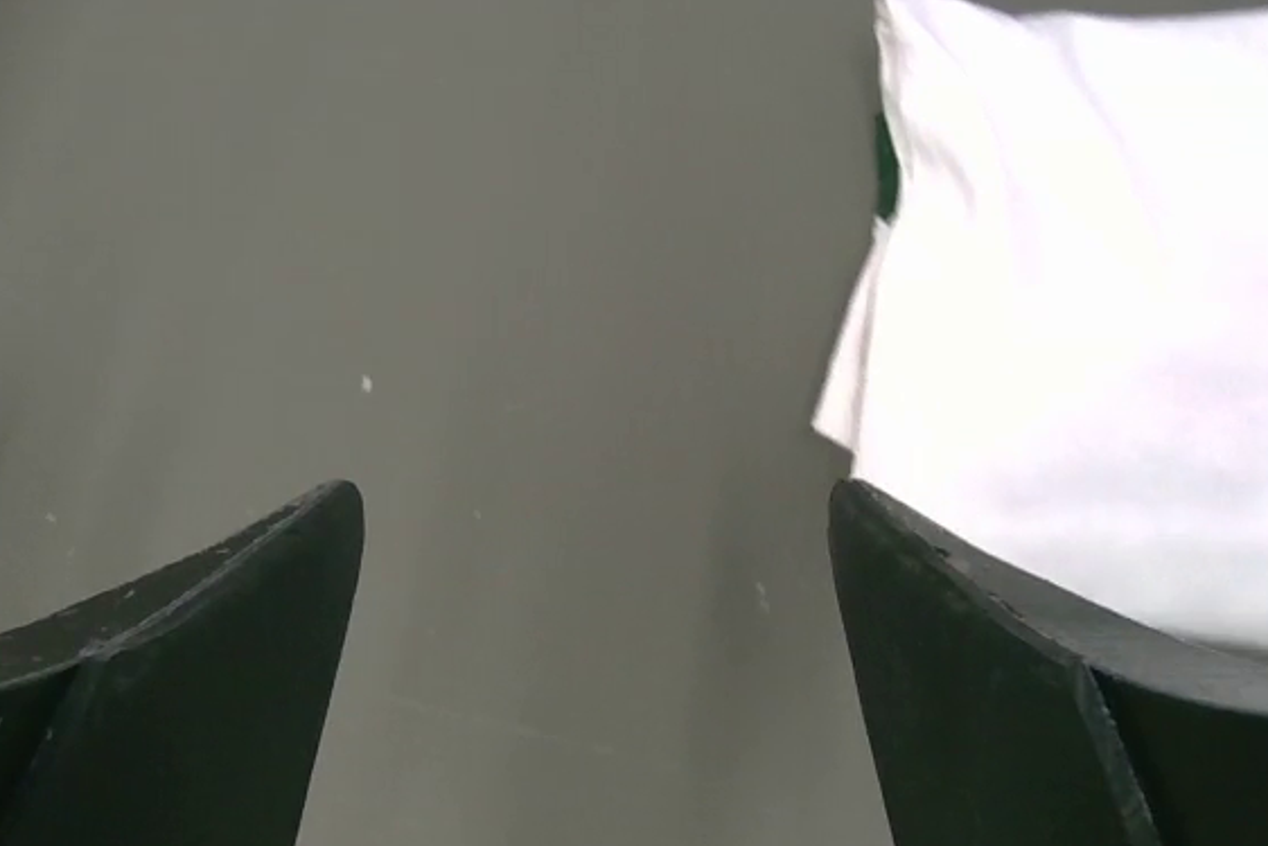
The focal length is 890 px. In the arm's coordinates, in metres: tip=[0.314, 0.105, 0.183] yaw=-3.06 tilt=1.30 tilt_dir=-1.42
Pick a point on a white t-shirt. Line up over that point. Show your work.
White t-shirt: at (1113, 330)
Spot straight below the gripper: (722, 640)
Offset right in the image: about 0.135 m
Offset up in the image: about 0.088 m
Image right, in the arm's axes = (cos(yaw), sin(yaw)) = (cos(-3.06), sin(-3.06)) = (-0.997, -0.082)
Image up, in the arm's axes = (-sin(yaw), cos(yaw)) = (0.082, -0.997)
Move = offset right * image right + offset up * image up = 0.135 * (-0.997, -0.082) + 0.088 * (0.082, -0.997) = (-0.127, -0.099) m
New position = tip + move = (0.314, 0.105) + (-0.127, -0.099) = (0.187, 0.006) m
Distance to move = sqrt((-0.127)^2 + (-0.099)^2) = 0.161 m
Lined up to begin with (within 0.02 m)? 0.161 >= 0.02, so no
